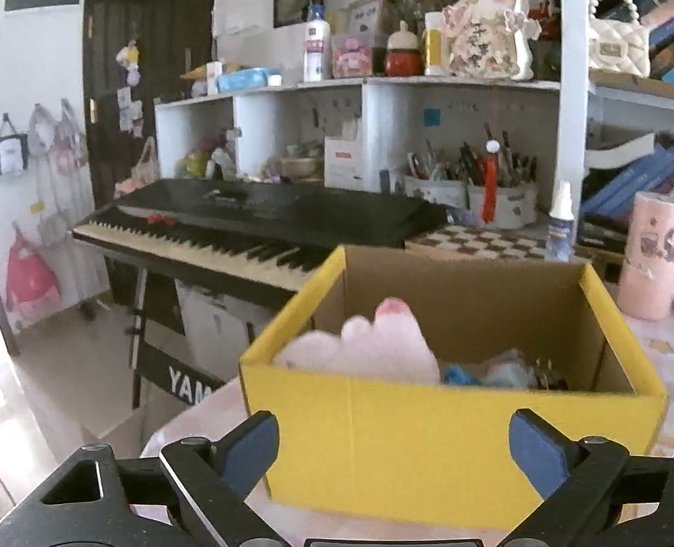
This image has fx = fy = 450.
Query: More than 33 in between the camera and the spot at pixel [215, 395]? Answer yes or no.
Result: No.
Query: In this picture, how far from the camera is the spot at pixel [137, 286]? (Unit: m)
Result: 1.254 m.
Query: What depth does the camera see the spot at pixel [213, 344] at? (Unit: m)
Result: 1.438 m.
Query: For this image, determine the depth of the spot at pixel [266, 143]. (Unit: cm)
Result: 119.6 cm.
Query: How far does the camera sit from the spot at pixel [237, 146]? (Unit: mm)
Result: 1120 mm.
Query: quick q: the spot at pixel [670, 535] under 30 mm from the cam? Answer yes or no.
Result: No.
